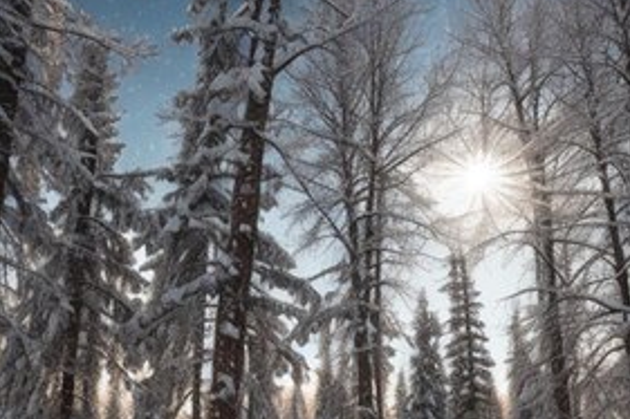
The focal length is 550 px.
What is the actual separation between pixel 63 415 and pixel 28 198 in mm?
7924

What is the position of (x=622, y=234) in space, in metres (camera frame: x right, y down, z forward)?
(5.82, 0.45, 9.67)

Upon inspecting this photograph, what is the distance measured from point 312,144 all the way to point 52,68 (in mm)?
4868

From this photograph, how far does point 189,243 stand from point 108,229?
2.90m

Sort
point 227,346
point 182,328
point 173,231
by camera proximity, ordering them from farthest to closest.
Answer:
point 173,231 → point 182,328 → point 227,346

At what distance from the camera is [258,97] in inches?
324

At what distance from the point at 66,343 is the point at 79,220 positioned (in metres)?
3.28

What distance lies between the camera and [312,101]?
14.1 m

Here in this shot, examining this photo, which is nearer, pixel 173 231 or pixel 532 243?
pixel 532 243

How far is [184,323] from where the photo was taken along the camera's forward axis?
453 inches

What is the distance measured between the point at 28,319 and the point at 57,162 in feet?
31.2

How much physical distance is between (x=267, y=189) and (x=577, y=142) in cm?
788

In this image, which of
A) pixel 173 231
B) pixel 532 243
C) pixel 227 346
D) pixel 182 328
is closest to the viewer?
pixel 227 346

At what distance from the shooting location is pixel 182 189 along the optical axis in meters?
15.7

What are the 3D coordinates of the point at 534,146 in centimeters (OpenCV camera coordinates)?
(292, -81, 710)

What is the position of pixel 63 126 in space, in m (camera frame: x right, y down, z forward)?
(-3.74, -1.16, 9.77)

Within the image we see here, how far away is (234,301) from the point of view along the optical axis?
7.46 meters

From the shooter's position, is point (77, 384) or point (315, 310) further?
point (77, 384)

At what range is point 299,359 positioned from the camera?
41.7ft

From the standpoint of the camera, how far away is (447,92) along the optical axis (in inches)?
473

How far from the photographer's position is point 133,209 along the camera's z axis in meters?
15.8

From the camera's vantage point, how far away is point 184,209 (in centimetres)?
1438
